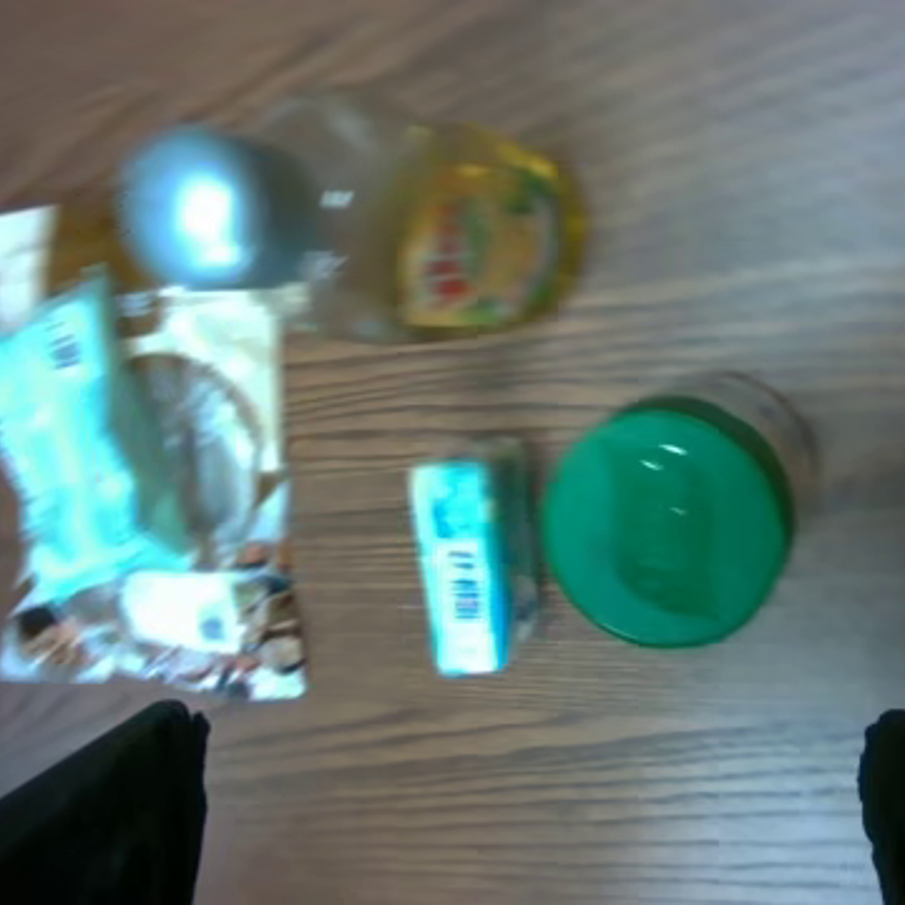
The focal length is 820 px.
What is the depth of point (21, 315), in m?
0.355
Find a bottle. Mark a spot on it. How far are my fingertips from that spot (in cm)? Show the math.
Where the fingertips would meet: pixel (549, 748), depth ≈ 9.5 cm
Bottle: pixel (388, 209), depth ≈ 18.3 cm
Ahead = object depth − fingertip depth = 18.3 − 9.5 = 8.8 cm
Right of the fingertips ≈ -3.6 cm
Down from the fingertips ≈ -8.8 cm
Distance = √(ahead² + right² + down²) = √(8.8² + (-3.6)² + (-8.8)²) = 13.0 cm
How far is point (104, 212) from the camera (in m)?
0.366
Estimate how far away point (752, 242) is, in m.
0.271
